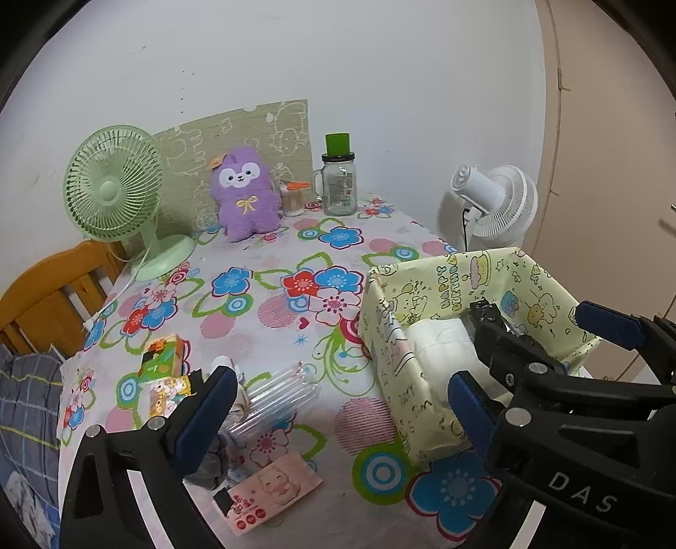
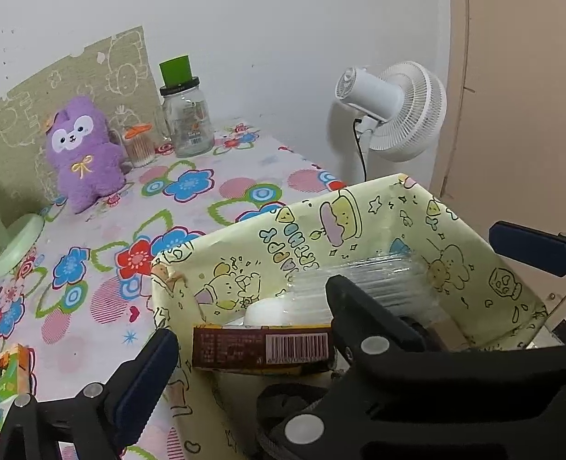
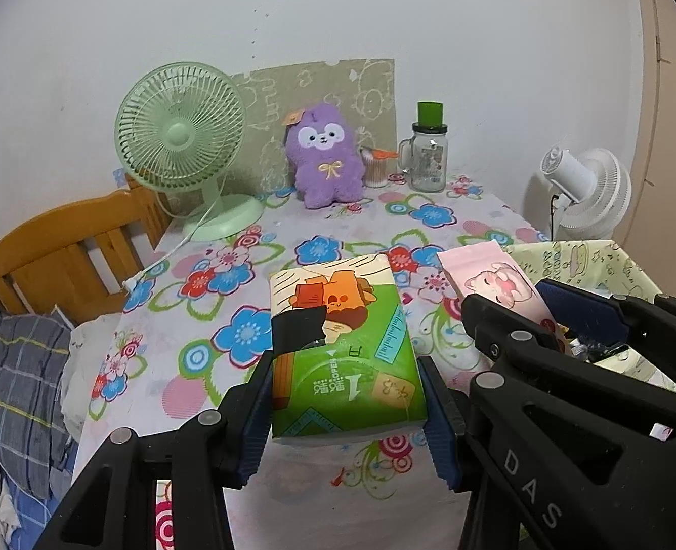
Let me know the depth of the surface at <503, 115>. About 66.7 cm.
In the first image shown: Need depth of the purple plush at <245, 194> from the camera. Estimated at 48.0 cm.
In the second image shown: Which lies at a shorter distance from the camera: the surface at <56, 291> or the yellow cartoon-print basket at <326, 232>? I'd say the yellow cartoon-print basket at <326, 232>.
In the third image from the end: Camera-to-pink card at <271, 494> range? I'd estimate 15.6 cm.
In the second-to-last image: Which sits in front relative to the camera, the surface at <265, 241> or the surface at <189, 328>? Closer: the surface at <189, 328>
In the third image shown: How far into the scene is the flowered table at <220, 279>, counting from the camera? About 43.5 cm.
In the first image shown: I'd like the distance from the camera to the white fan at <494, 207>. Roughly 65.4 cm from the viewpoint.
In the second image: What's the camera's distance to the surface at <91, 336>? Roughly 22.8 cm.
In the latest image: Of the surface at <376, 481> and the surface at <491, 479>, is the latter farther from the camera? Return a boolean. false
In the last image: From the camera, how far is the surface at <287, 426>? It's roughly 9.2 cm from the lens.
